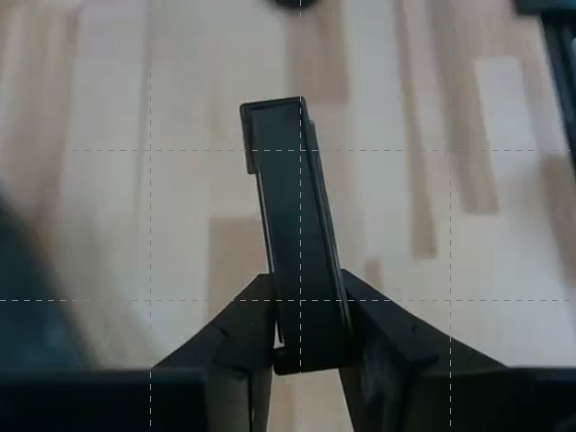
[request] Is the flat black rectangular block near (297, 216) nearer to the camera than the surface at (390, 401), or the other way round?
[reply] The nearer one is the surface at (390, 401).
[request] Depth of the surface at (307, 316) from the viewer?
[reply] It's roughly 8.3 cm from the lens.
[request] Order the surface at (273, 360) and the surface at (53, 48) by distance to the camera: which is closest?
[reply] Looks like the surface at (273, 360).
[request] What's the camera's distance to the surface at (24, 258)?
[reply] The depth is 20.7 cm.
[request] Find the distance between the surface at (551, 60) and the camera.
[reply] It's about 27.8 cm away.
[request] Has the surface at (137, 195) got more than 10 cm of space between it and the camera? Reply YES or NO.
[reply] YES
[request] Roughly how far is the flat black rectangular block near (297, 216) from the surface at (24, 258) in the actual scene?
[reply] Approximately 19.2 cm.
